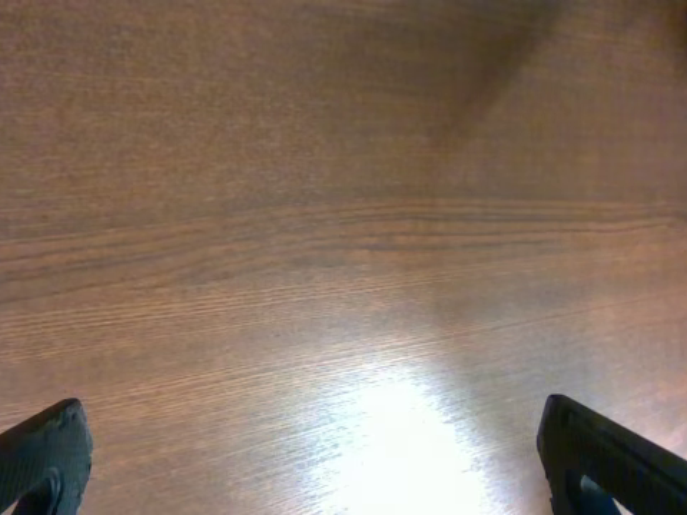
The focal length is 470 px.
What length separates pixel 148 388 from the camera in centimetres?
26.0

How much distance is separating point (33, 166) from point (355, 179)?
0.19 meters

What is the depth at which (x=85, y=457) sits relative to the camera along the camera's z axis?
9.1 centimetres

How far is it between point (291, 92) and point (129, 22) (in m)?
0.10

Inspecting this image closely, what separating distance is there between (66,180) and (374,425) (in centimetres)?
25.2

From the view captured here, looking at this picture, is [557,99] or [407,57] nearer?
[407,57]

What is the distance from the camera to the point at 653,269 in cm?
48.8

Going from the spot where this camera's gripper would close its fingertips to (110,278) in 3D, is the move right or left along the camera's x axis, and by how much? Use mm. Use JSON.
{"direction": "left", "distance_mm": 123}

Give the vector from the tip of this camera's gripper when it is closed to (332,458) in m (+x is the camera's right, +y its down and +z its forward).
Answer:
(-0.001, 0.104, 0.223)

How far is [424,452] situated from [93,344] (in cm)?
24.7

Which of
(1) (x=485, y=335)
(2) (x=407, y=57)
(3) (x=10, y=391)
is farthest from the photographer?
(1) (x=485, y=335)

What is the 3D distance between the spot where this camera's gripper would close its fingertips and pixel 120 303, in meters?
0.20

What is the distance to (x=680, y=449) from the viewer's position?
0.52 meters

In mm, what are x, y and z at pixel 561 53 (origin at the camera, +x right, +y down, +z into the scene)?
(191, -179, 418)

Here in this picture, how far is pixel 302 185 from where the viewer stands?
304mm

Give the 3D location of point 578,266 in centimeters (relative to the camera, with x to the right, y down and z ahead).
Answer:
(21.3, 0.8, 43.3)

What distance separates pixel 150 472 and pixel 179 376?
0.187ft

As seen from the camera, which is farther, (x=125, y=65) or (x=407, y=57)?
(x=407, y=57)

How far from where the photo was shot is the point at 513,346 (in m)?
0.40

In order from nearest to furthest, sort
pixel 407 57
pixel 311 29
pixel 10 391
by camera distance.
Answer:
pixel 10 391
pixel 311 29
pixel 407 57

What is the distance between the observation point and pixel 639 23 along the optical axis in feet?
1.54

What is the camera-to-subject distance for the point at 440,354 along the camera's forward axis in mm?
359

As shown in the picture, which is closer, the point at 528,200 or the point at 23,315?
the point at 23,315

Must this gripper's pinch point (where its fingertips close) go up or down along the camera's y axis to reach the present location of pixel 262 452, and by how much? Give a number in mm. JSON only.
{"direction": "down", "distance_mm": 91}

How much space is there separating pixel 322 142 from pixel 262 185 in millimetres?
52

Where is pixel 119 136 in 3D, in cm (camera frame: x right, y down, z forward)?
(-12.5, -6.8, 25.2)

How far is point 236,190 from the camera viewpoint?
0.931 ft
